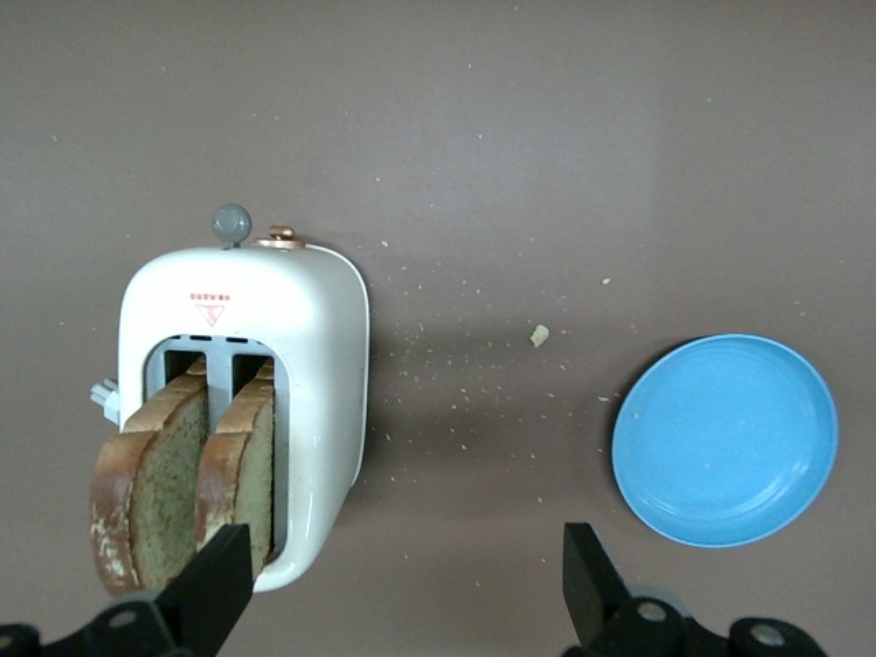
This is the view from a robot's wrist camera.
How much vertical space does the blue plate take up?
0.8 inches.
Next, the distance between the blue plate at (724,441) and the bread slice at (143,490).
18.3 inches.
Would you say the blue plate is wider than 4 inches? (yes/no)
Yes.
